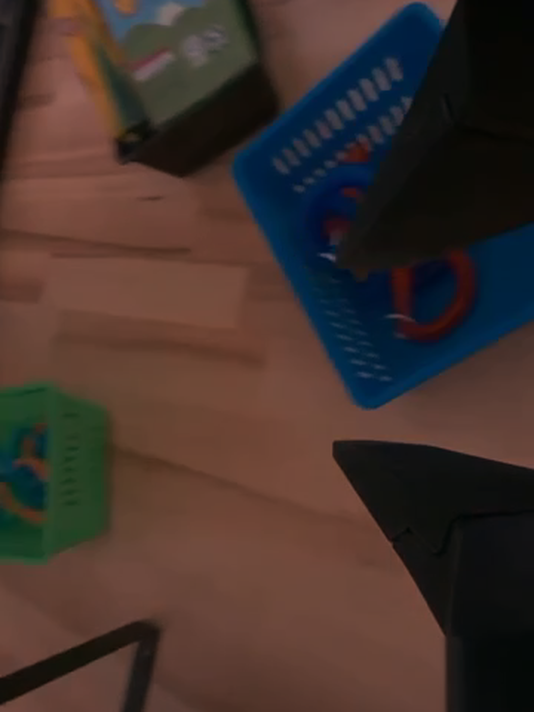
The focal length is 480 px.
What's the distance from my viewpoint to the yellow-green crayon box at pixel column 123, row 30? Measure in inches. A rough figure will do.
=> around 11 in
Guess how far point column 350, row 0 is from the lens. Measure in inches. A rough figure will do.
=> around 12 in
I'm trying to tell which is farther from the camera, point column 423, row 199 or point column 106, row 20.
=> point column 106, row 20
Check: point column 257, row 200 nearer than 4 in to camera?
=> nope
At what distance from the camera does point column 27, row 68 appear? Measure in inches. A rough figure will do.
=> around 19 in
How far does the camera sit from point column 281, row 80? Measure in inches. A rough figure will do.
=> around 13 in
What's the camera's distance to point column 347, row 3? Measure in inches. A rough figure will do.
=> around 12 in
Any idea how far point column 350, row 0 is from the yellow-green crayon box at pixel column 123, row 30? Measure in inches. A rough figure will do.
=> around 6 in
